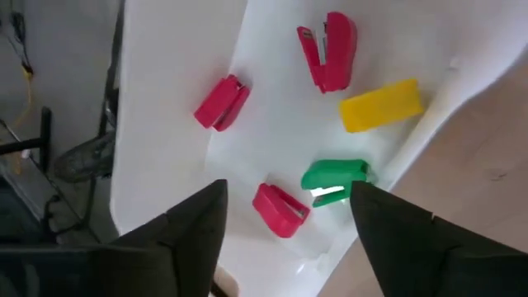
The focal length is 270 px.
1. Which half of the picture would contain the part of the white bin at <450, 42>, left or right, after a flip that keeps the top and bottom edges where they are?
Left
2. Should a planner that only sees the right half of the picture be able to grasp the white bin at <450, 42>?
Yes
